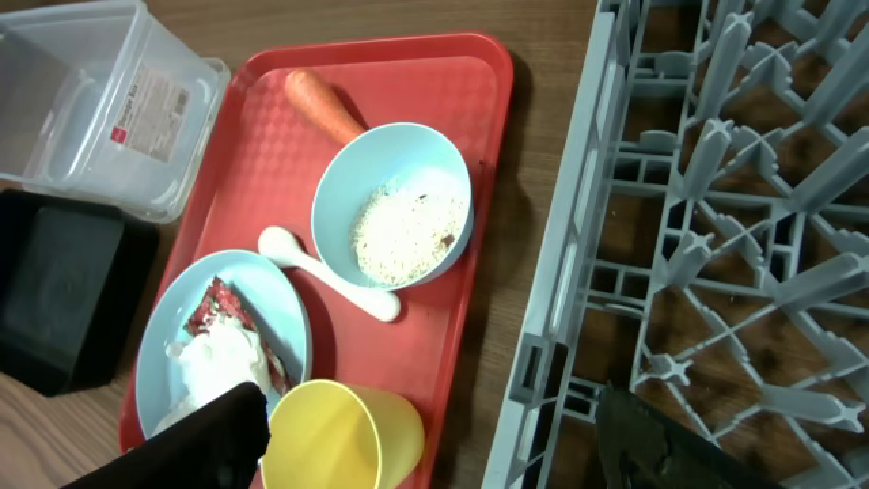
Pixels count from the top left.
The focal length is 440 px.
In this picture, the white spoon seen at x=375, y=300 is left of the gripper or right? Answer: left
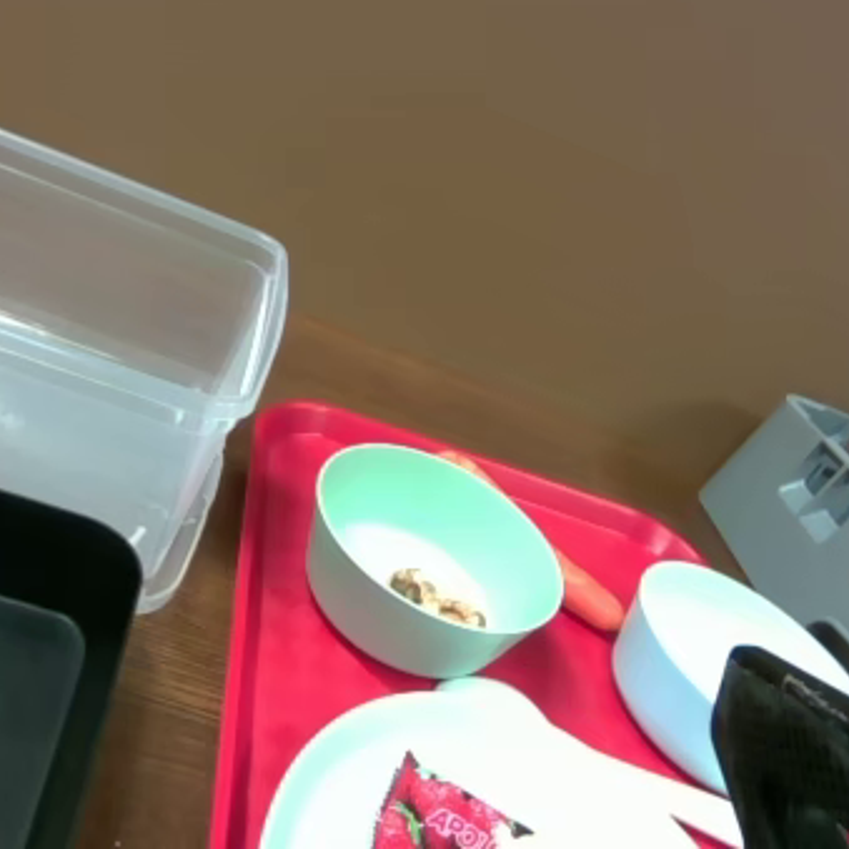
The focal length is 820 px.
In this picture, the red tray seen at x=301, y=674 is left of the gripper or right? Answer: left
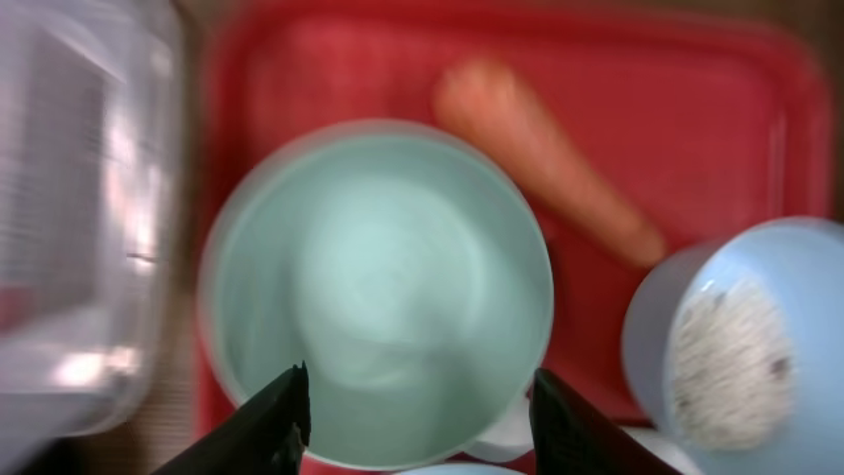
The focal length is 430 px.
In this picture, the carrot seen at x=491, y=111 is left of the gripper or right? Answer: right
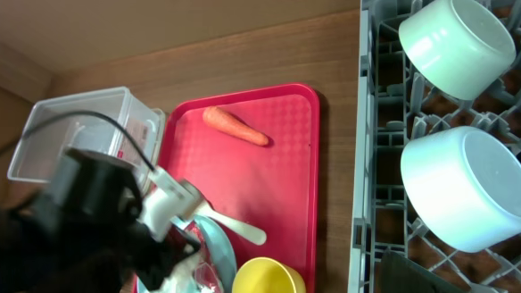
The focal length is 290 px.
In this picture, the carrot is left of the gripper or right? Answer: left
